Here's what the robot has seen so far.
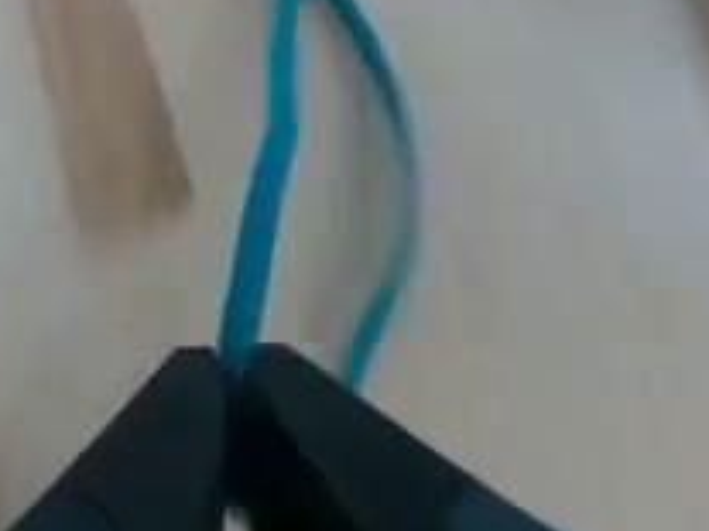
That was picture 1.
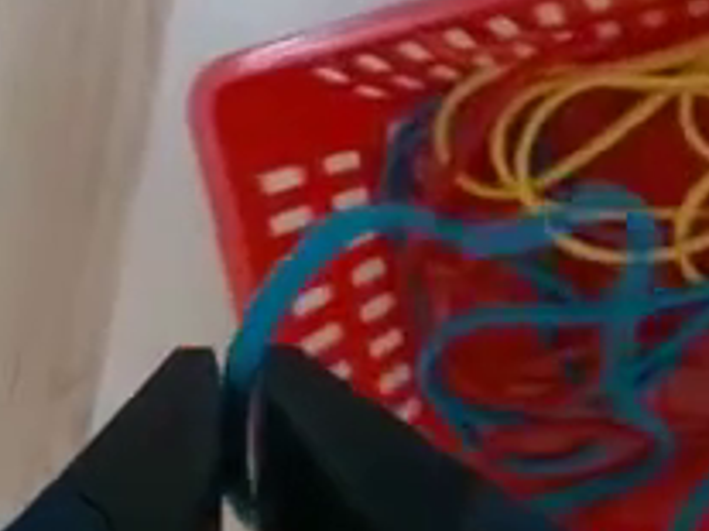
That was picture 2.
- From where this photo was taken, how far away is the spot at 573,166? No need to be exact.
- 21 centimetres.
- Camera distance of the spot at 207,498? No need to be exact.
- 8 centimetres.
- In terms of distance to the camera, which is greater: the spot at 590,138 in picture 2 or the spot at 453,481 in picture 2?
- The spot at 590,138 in picture 2.
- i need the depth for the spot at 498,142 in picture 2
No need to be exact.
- 21 centimetres.
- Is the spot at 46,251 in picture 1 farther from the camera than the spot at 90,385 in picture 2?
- No.
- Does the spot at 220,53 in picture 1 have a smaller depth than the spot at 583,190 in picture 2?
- Yes.
